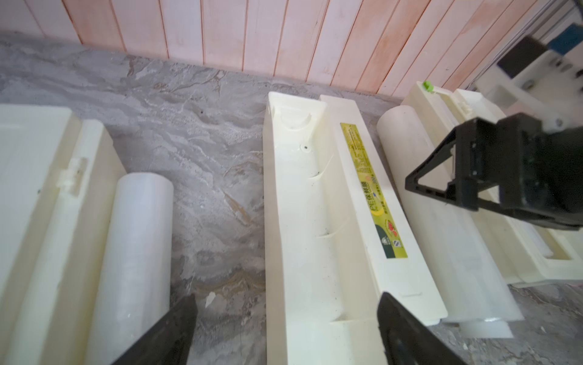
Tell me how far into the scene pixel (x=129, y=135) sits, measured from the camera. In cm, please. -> From the viewpoint of this photo, pixel (x=129, y=135) is 26.3 centimetres away.
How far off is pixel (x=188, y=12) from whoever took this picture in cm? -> Pixel (x=188, y=12) has a depth from the camera of 34.0 centimetres.
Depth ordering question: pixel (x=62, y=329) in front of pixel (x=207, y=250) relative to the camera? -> yes
